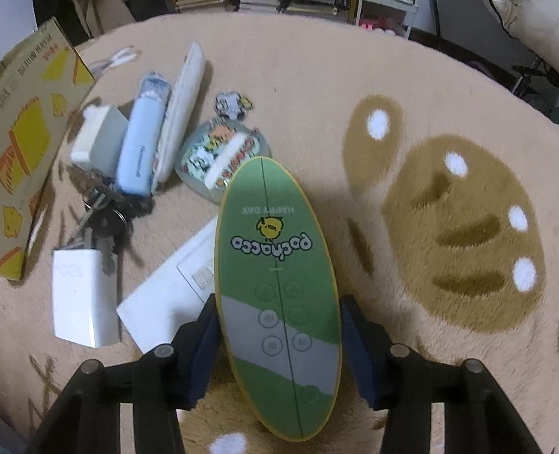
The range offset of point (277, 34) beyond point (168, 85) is 1.9 inches.
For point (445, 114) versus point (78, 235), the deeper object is point (445, 114).
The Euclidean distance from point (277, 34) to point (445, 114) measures 7.8 inches.
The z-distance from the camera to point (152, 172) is 6.8 inches.
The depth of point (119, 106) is 8.3 inches.
